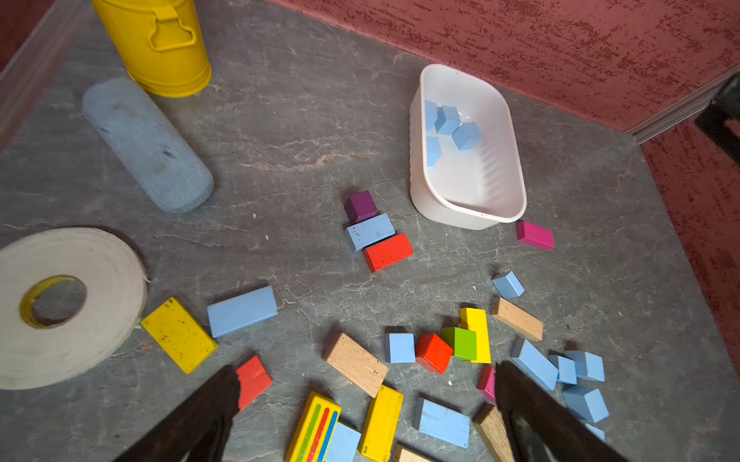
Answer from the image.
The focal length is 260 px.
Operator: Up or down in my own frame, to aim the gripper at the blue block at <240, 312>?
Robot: Down
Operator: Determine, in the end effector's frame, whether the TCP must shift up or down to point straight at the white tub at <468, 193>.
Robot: Down
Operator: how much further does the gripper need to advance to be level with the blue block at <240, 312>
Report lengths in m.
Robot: 0.131 metres
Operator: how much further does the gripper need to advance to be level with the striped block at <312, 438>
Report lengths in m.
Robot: 0.063 metres
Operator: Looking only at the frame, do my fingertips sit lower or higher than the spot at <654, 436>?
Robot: Higher
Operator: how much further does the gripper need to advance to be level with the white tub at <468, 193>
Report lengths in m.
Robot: 0.341 metres
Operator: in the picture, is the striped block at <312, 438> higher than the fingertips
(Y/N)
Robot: N
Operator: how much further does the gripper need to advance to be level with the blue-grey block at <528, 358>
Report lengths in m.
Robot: 0.169 metres
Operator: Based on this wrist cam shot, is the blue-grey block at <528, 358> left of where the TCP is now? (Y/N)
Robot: N
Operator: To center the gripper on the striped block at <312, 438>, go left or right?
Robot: Left
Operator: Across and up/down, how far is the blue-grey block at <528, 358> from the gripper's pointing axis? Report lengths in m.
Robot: Right: 0.211 metres, then down: 0.207 metres
